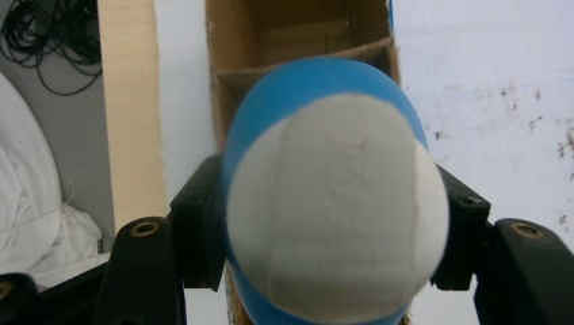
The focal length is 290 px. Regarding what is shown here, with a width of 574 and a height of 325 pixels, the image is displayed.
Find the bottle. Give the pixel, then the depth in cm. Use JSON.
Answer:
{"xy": [335, 203], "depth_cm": 6.3}

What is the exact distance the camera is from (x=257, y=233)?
0.066 m

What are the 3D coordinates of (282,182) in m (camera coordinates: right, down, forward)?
(-0.001, 0.004, 0.065)

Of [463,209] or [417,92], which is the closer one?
[463,209]

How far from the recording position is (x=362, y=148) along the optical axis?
6.4 centimetres

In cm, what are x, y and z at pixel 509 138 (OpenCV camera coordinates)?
(22.3, -2.4, 29.2)

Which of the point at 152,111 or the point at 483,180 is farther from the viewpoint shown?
the point at 152,111

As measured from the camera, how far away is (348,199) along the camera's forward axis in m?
0.063

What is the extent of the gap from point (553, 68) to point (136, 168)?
1.540 ft

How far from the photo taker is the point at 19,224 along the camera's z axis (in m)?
1.047

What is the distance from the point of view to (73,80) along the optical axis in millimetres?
1117

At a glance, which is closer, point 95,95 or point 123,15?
point 123,15

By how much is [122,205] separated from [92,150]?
2.979 feet

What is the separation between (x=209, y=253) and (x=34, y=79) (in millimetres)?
1486

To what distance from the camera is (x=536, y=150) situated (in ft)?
0.948

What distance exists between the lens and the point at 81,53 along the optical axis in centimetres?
108.1

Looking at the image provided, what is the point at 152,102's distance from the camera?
1.190 feet

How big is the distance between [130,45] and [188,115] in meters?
0.123
